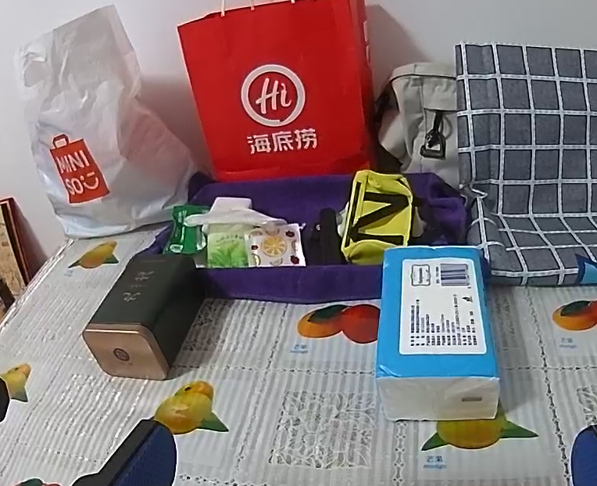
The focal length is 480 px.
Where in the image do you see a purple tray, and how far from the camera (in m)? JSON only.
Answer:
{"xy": [287, 283], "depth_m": 0.483}

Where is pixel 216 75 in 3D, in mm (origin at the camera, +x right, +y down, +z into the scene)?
(-112, -219, 603)

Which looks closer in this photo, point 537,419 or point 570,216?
point 537,419

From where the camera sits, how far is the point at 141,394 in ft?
1.387

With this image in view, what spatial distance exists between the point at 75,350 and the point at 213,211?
0.242m

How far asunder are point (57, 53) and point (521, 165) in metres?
0.582

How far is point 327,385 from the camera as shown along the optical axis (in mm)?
394

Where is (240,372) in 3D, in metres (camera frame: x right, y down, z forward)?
(-0.055, 0.116, 0.425)

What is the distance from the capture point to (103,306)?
1.457ft

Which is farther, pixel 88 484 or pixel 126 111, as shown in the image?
pixel 126 111

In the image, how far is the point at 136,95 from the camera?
613 mm

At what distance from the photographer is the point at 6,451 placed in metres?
0.381

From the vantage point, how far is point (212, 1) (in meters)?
0.660

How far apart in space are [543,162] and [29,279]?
1025 millimetres

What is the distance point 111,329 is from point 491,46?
501 mm

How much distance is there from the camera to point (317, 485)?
0.312m

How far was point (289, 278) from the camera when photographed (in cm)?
48.1

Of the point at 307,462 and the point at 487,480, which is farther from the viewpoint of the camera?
the point at 307,462
